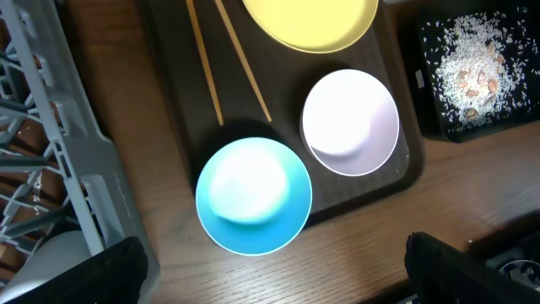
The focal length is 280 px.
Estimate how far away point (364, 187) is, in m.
0.357
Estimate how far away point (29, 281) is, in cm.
19.1
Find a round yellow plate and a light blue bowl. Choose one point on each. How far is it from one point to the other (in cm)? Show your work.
Round yellow plate: at (315, 25), depth: about 34.8 cm
Light blue bowl: at (256, 170), depth: about 32.3 cm
Difference in the image plane: about 19.7 cm
Depth difference = 34.8 - 32.3 = 2.5 cm
Total distance = sqrt(difference in the image plane^2 + depth difference^2) = sqrt(19.7^2 + 2.5^2) = 19.9 cm
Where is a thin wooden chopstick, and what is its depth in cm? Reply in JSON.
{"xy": [240, 54], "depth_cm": 32.7}
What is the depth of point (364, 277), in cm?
35.9
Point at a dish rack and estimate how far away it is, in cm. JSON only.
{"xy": [44, 98], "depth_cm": 19.1}
